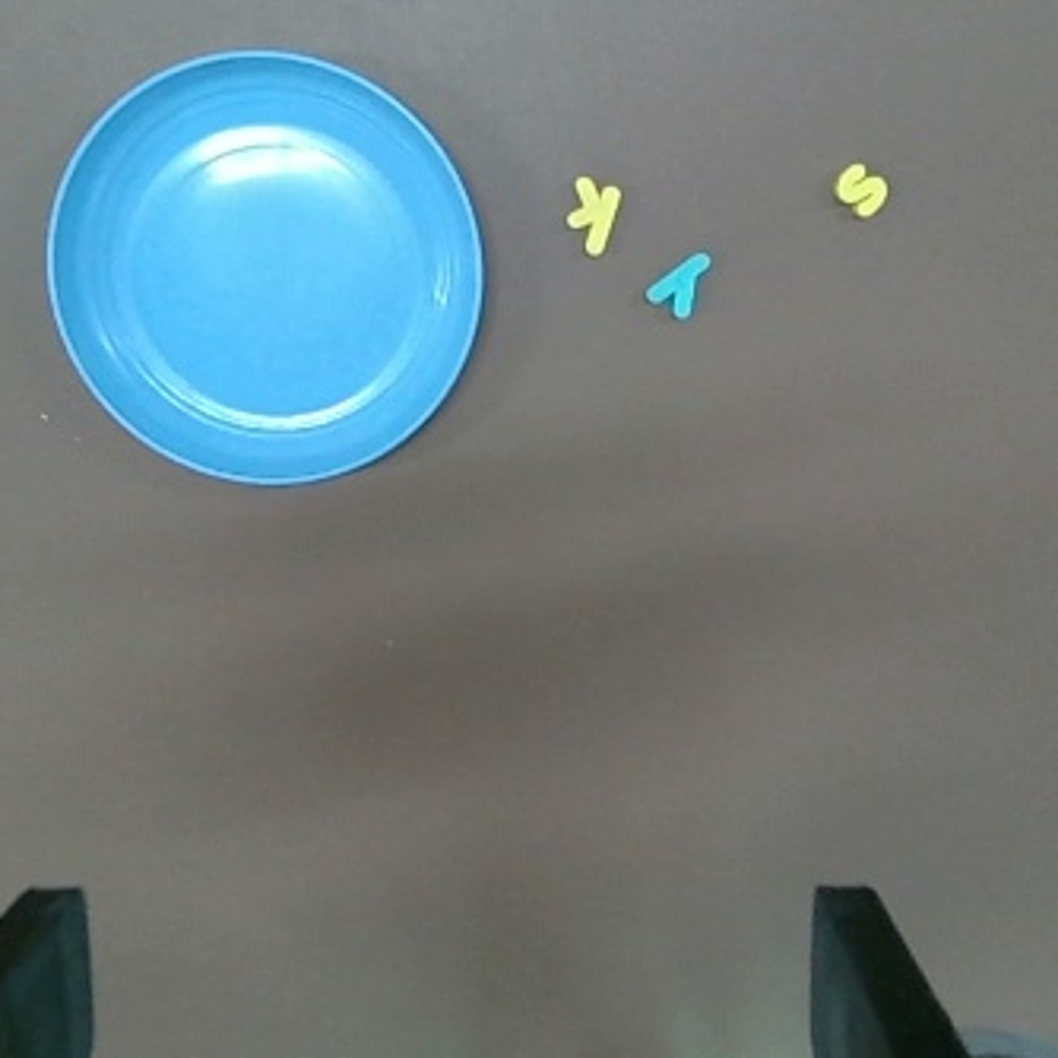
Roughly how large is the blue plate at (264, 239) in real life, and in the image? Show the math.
Physical size ≈ 19.9 cm
Edges: (264, 52), (264, 483)
Size in pixels = 483 − 52 = 431 px
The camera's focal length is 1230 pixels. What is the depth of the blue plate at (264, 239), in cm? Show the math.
Depth = focal length × physical size / size in pixels = 1230 × 19.9 / 431 = 56.8 cm
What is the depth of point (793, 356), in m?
0.61
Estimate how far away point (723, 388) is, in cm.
61.3
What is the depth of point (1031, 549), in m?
0.64
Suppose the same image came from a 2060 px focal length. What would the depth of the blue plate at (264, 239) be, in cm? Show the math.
Depth = focal length × physical size / size in pixels = 2060 × 19.9 / 431 = 95.1 cm
